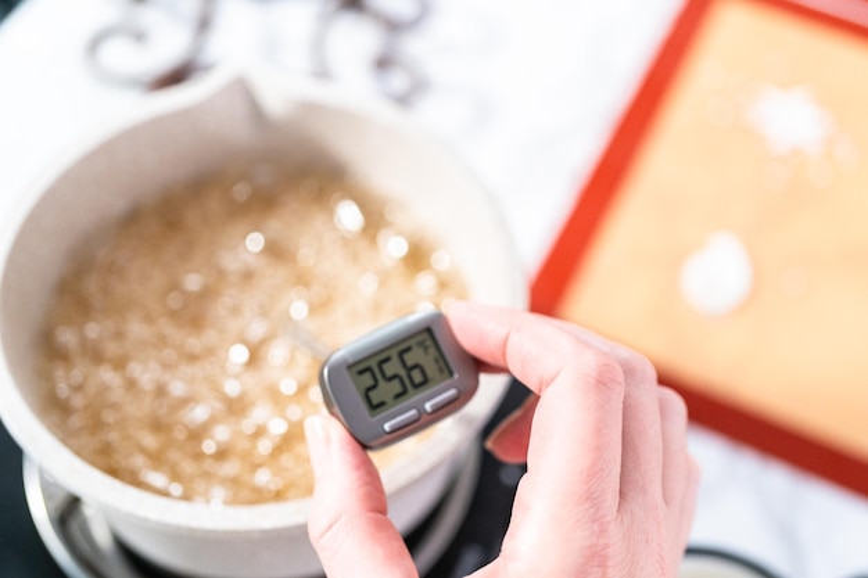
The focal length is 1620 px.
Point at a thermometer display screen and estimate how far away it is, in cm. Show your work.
Location: (400, 372)
Edges: (358, 391), (441, 352)
Span in pixels = sqrt((441 - 358)^2 + (391 - 352)^2) = 92 px
Actual span: about 2.5 cm
Distance from the camera = focal length * actual span / span in pixels = 1620 * 2.5 / 92 = 44.0 cm
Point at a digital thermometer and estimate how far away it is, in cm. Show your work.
Location: (398, 379)
Edges: (327, 406), (466, 352)
Span in pixels = sqrt((466 - 327)^2 + (406 - 352)^2) = 149 px
Actual span: about 4.1 cm
Distance from the camera = focal length * actual span / span in pixels = 1620 * 4.1 / 149 = 44.6 cm
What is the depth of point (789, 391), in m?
0.583
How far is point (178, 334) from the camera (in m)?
0.512
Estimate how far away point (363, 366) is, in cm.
44.8
